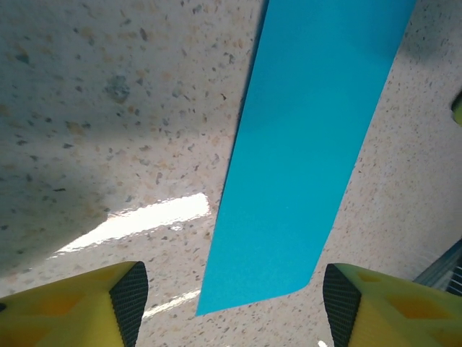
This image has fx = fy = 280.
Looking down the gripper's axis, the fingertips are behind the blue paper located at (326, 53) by 9.3 cm.
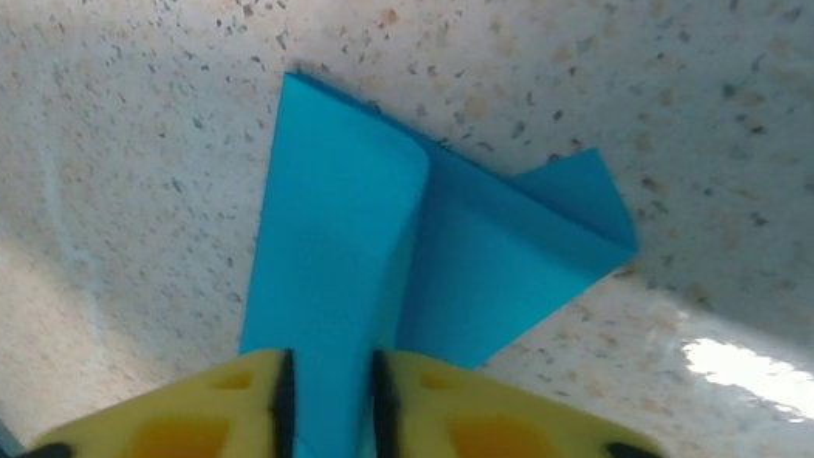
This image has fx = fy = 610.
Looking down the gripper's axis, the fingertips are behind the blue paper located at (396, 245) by 3.6 cm.
